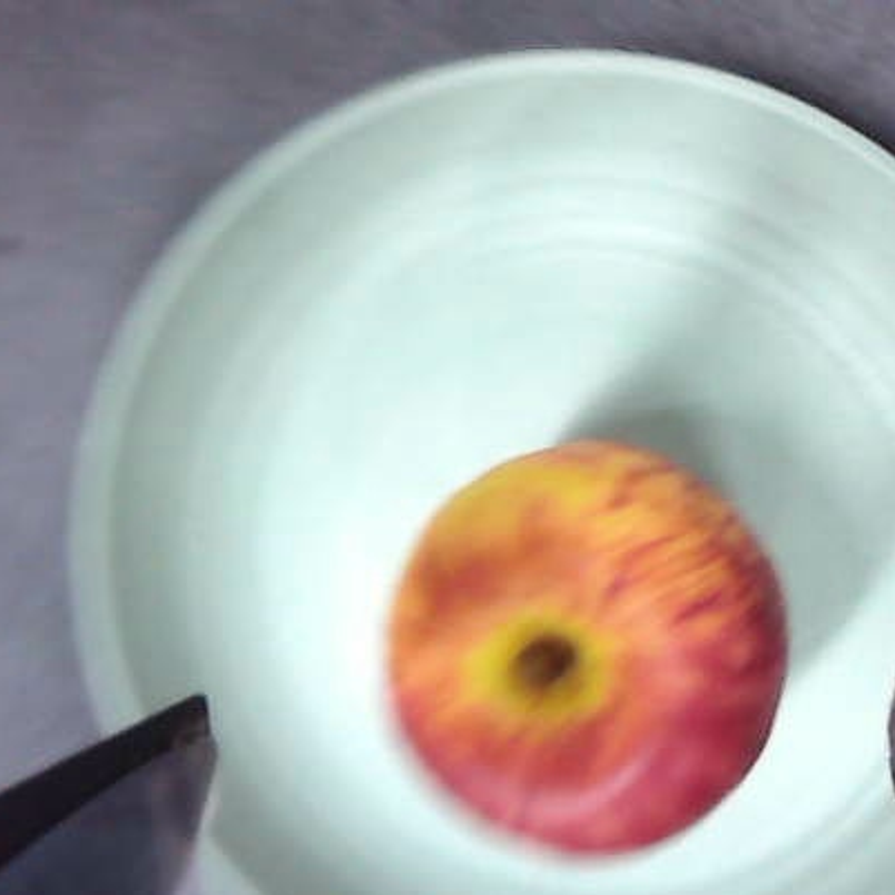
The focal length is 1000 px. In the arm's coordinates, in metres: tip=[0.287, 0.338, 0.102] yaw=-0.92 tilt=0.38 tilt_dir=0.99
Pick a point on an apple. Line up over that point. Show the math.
Apple: pixel (591, 611)
Going straight down, the gripper lands at: (577, 696)
Gap right in the picture ≈ 0.002 m
Gap up in the picture ≈ 0.014 m
Picture right, in the arm's axes = (cos(yaw), sin(yaw)) = (cos(-0.92), sin(-0.92)) = (0.606, -0.796)
Picture up, in the arm's axes = (-sin(yaw), cos(yaw)) = (0.796, 0.606)
Move = gap right × picture right + gap up × picture up = 0.002 × (0.606, -0.796) + 0.014 × (0.796, 0.606) = (0.012, 0.007) m
Target = tip + move = (0.287, 0.338) + (0.012, 0.007) = (0.299, 0.345) m
Length of the move = √(0.012² + 0.007²) = 0.014 m
Lined up already (within 0.02 m)? 0.014 < 0.02, so yes
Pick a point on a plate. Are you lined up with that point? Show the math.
Plate: pixel (502, 257)
Going straight down, the gripper lands at: (577, 696)
Gap right in the picture ≈ -0.023 m
Gap up in the picture ≈ 0.082 m
Picture right, in the arm's axes = (cos(yaw), sin(yaw)) = (cos(-0.92), sin(-0.92)) = (0.606, -0.796)
Picture up, in the arm's axes = (-sin(yaw), cos(yaw)) = (0.796, 0.606)
Move = gap right × picture right + gap up × picture up = -0.023 × (0.606, -0.796) + 0.082 × (0.796, 0.606) = (0.051, 0.068) m
Target = tip + move = (0.287, 0.338) + (0.051, 0.068) = (0.338, 0.406) m
Length of the move = √(0.051² + 0.068²) = 0.085 m
Lined up (within 0.02 m)? 0.085 ≥ 0.02, so no
